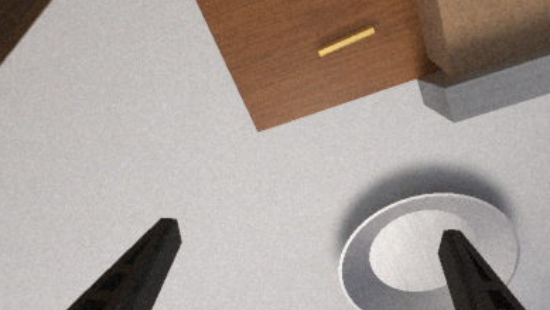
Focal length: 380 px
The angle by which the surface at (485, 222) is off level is 32 deg.
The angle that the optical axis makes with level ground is 60 deg.
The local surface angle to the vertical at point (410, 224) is 90 deg.
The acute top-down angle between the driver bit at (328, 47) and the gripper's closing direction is 25 deg.
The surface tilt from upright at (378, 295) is 58 deg.
